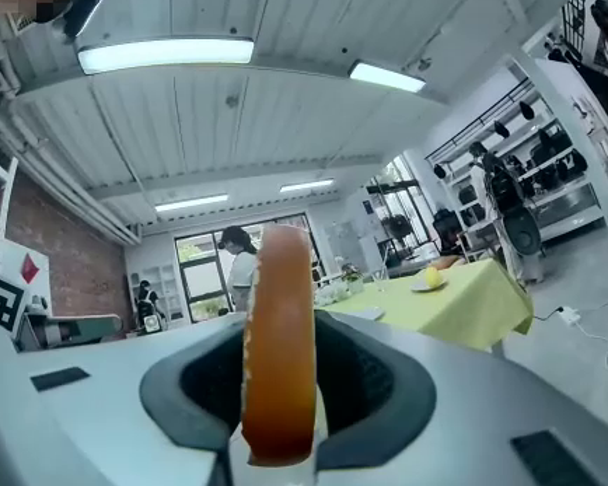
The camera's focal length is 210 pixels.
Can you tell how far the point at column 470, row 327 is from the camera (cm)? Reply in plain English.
Along the camera's viewing axis, the point at column 470, row 327 is 51.2 cm out.
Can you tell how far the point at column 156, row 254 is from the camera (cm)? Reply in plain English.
Along the camera's viewing axis, the point at column 156, row 254 is 409.8 cm out.
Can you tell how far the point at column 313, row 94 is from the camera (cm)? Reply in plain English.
Along the camera's viewing axis, the point at column 313, row 94 is 222.6 cm out.
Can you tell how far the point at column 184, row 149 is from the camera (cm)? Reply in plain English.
Along the camera's viewing axis, the point at column 184, row 149 is 239.9 cm out.
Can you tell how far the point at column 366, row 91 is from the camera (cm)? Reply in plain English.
Along the camera's viewing axis, the point at column 366, row 91 is 240.3 cm out.
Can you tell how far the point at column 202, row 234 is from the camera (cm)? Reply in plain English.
Along the camera's viewing axis, the point at column 202, row 234 is 468.7 cm out.
